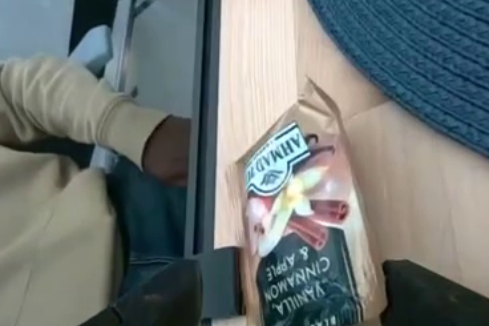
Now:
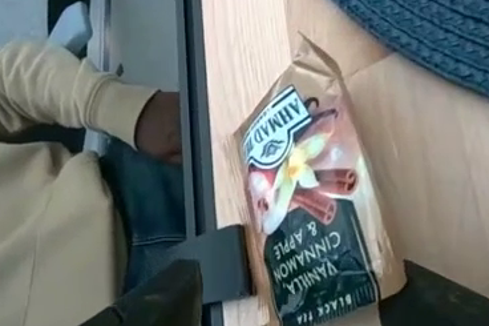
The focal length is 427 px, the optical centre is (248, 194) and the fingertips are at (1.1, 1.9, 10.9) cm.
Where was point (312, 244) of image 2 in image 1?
[303, 267]
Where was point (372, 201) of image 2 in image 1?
[361, 231]
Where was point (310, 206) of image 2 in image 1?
[303, 232]
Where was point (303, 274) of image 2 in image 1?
[292, 296]
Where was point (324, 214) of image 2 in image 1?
[316, 240]
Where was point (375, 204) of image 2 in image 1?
[363, 234]
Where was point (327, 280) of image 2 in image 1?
[315, 302]
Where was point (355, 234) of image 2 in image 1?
[343, 260]
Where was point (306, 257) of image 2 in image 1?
[296, 280]
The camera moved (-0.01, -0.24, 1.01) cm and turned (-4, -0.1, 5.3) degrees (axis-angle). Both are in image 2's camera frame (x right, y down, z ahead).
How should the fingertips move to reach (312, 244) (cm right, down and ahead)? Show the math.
Match in image 1: (303, 267)
Lens distortion: small
Without the rotation = (303, 267) rotated by (4, 0.1, -5.3) degrees = (308, 231)
Parallax in y = 231 - 244 = -13 px
Pixels from centre = 231 - 194 = 37 px
Depth = (focal length × move down - pixels from centre × move ahead) / parallax = (427 × (-0.24) - 37 × 1.01) / (-13) = (-102.48 - 37.37) / (-13) = -139.85 / (-13) = 10.8 cm
Right of the camera = (x - centre x) × depth / focal length = (312 - 248) × 10.8 / 427 = 1.6 cm
Down from the camera = (y - centre y) × depth / focal length = (244 - 194) × 10.8 / 427 = 1.3 cm
Offset = (right, down, depth) - fingertips = (1.6, 1.3, 10.8) - (1.1, 1.9, 10.9) = (0.5, -0.6, -0.1) cm
Between the fingers? yes
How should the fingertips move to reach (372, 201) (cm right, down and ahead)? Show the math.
Match in image 1: (361, 231)
Lens distortion: small
Without the rotation = (361, 231) rotated by (4, 0.1, -5.3) degrees = (363, 191)
Parallax in y = 191 - 201 = -10 px
Pixels from centre = 191 - 194 = -3 px
Depth = (focal length × move down - pixels from centre × move ahead) / parallax = (427 × (-0.24) - (-3) × 1.01) / (-10) = (-102.48 - (-3.03)) / (-10) = -99.45 / (-10) = 9.9 cm
Right of the camera = (x - centre x) × depth / focal length = (372 - 248) × 9.9 / 427 = 2.9 cm
Down from the camera = (y - centre y) × depth / focal length = (201 - 194) × 9.9 / 427 = 0.2 cm
Offset = (right, down, depth) - fingertips = (2.9, 0.2, 9.9) - (1.1, 1.9, 10.9) = (1.8, -1.7, -1.0) cm
Between the fingers? no
